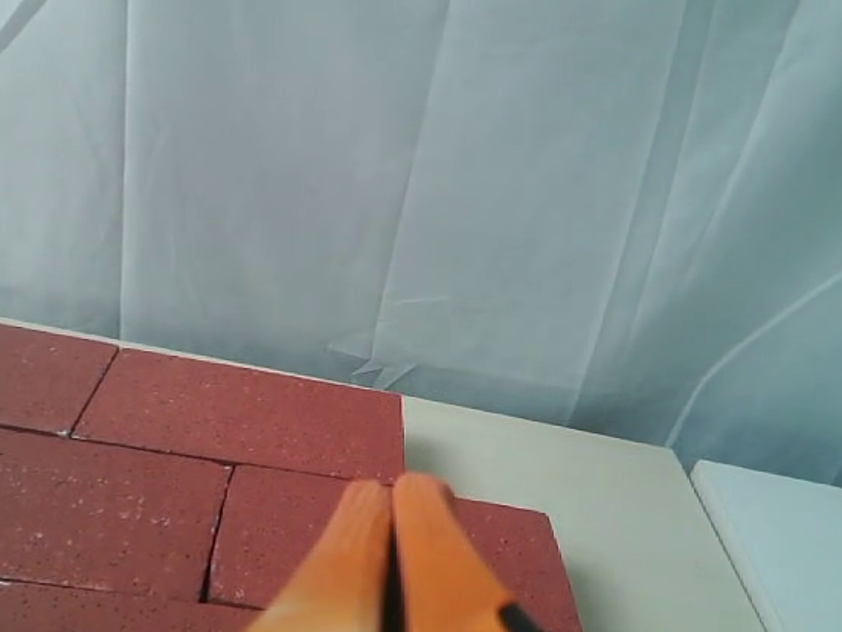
Prompt: Find the left/right offset of the brick at pixel (32,507) relative to the tips of the gripper. Measure in m. Tell me briefly.
Response: Should be 0.220m to the left.

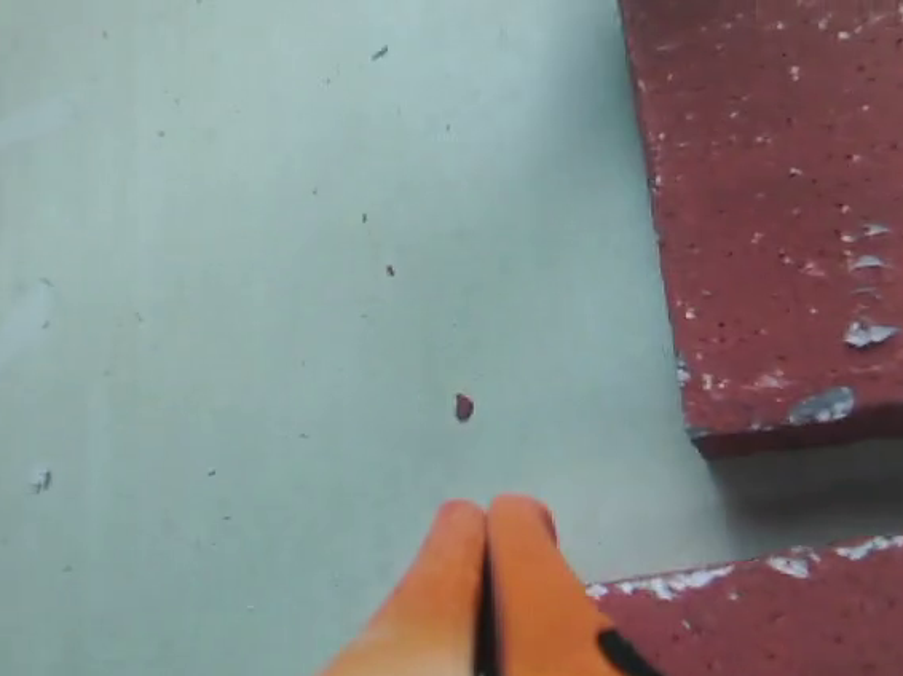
Prompt: Find the left/right offset of the brick at pixel (824,139) relative to the tips of the gripper. Measure in m. Tell me briefly.
Response: Should be 0.085m to the right.

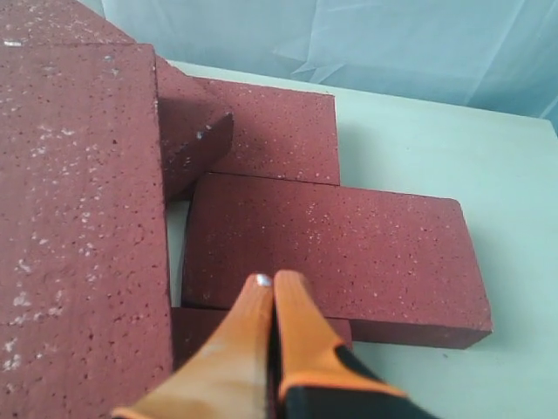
Prompt: Find the left/right offset of the brick at pixel (386,257) relative to the tips of the gripper. Measure in m. Tell me briefly.
Response: Should be 0.091m to the right.

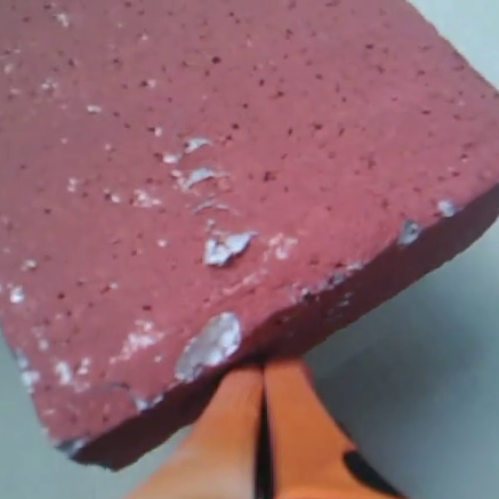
Prompt: Find the left/right offset of the brick at pixel (185,187) relative to the tips of the gripper. Measure in m. Tell me briefly.
Response: Should be 0.017m to the left.

